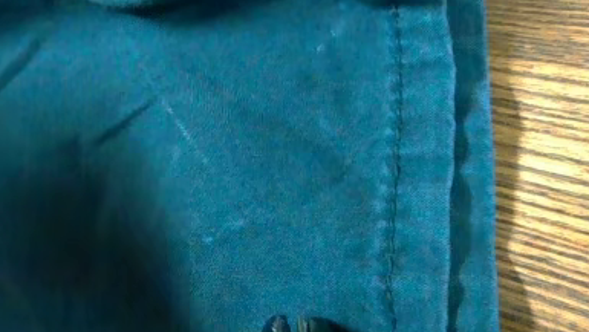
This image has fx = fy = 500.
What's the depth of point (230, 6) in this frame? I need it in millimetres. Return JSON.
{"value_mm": 121}
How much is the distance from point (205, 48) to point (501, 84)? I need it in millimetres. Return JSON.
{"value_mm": 70}
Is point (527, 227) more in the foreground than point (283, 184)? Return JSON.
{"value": true}
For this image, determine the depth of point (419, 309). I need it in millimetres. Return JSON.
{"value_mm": 88}
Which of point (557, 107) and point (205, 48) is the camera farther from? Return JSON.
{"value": "point (205, 48)"}
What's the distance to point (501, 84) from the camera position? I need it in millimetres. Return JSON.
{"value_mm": 91}
